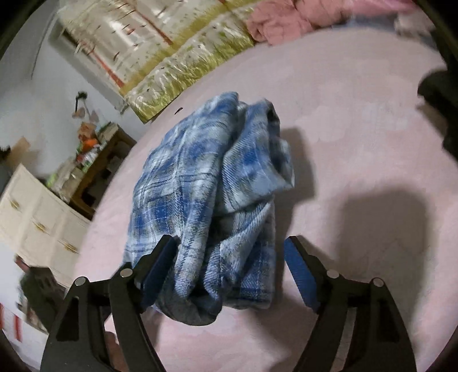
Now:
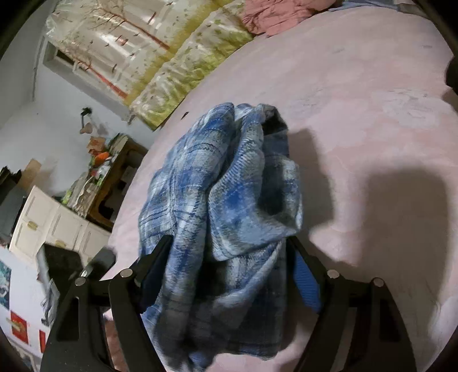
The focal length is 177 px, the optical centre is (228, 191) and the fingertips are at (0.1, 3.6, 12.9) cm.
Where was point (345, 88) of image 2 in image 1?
[332, 97]
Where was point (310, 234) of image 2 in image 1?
[293, 209]
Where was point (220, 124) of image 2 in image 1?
[228, 108]
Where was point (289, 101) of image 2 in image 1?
[282, 103]
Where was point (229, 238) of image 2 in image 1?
[243, 189]
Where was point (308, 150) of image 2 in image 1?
[295, 142]
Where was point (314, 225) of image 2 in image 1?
[297, 202]
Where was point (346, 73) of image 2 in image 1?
[336, 85]
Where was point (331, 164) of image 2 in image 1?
[314, 153]
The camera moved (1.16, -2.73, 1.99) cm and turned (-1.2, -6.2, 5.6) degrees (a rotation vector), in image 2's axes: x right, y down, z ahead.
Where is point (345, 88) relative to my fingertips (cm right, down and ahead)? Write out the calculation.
Match in image 1: (332, 97)
Lens distortion: too large to triangulate
Depth ≈ 15.1 cm
Right of the camera ≈ 14.2 cm
Down from the camera ≈ -12.4 cm
From the fingertips = (right, down, depth) - fingertips = (14.2, -12.4, 15.1) - (0.1, 3.6, 12.9) = (14.1, -16.0, 2.2) cm
Would closing now pinch that exact spot? no
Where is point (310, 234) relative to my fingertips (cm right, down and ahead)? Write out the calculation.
Match in image 1: (293, 209)
Lens distortion: too large to triangulate
Depth ≈ 11.4 cm
Right of the camera ≈ 5.9 cm
Down from the camera ≈ 3.1 cm
From the fingertips = (right, down, depth) - fingertips = (5.9, 3.1, 11.4) - (0.1, 3.6, 12.9) = (5.8, -0.5, -1.5) cm
Would closing now pinch that exact spot? no
